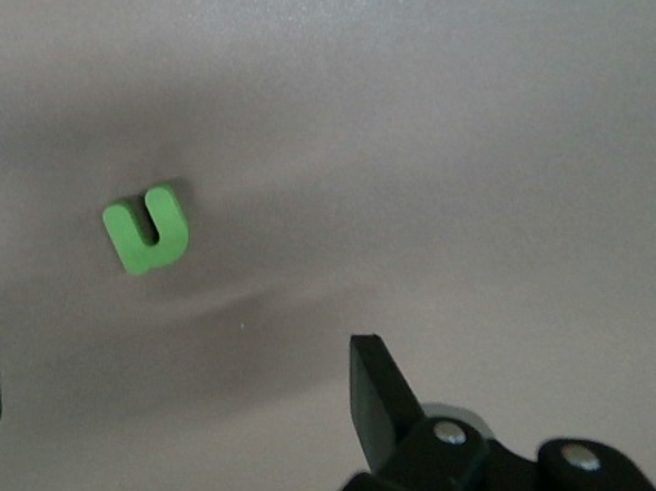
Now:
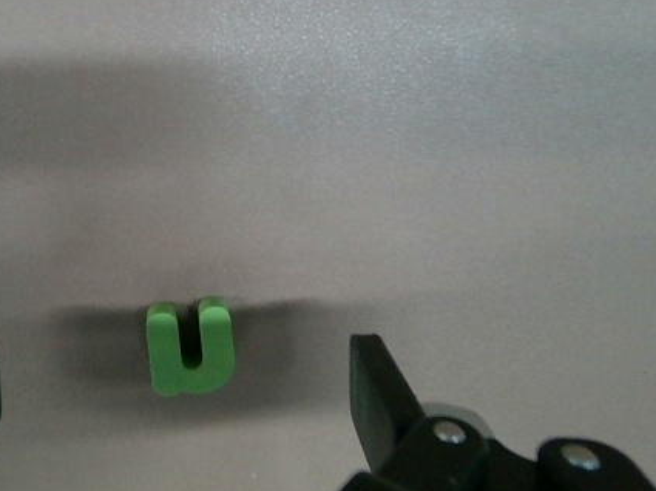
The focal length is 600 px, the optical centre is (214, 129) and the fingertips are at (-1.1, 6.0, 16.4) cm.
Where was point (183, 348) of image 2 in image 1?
[140, 231]
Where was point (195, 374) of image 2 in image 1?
[157, 249]
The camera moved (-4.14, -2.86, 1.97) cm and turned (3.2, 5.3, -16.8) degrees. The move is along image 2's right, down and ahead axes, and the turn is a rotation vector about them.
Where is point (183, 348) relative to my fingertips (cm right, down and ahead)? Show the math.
In image 1: (140, 231)
Lens distortion: small
Corrected for the turn = (140, 231) rotated by (-3.2, -5.3, 16.8) degrees = (50, 233)
Shift in x = 50 - 183 = -133 px
Pixels from centre = 50 - 214 = -164 px
Depth = (focal length * move right - pixels from centre * move ahead) / shift = (600 * (-4.14) - (-164) * 1.97) / (-133) = (-2484 - (-323.08)) / (-133) = -2160.92 / (-133) = 16.2 cm
Right of the camera = (x - centre x) * depth / focal length = (183 - 214) * 16.2 / 600 = -0.8 cm
Down from the camera = (y - centre y) * depth / focal length = (348 - 129) * 16.2 / 600 = 5.9 cm
Offset = (right, down, depth) - fingertips = (-0.8, 5.9, 16.2) - (-1.1, 6.0, 16.4) = (0.3, -0.1, -0.2) cm
Would closing now pinch that exact spot? yes
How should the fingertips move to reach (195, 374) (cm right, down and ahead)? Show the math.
In image 1: (157, 249)
Lens distortion: small
Corrected for the turn = (157, 249) rotated by (-3.2, -5.3, 16.8) degrees = (62, 255)
Shift in x = 62 - 195 = -133 px
Pixels from centre = 62 - 214 = -152 px
Depth = (focal length * move right - pixels from centre * move ahead) / shift = (600 * (-4.14) - (-152) * 1.97) / (-133) = (-2484 - (-299.44)) / (-133) = -2184.56 / (-133) = 16.4 cm
Right of the camera = (x - centre x) * depth / focal length = (195 - 214) * 16.4 / 600 = -0.5 cm
Down from the camera = (y - centre y) * depth / focal length = (374 - 129) * 16.4 / 600 = 6.7 cm
Offset = (right, down, depth) - fingertips = (-0.5, 6.7, 16.4) - (-1.1, 6.0, 16.4) = (0.6, 0.7, 0.0) cm
Would closing now pinch that exact spot? yes
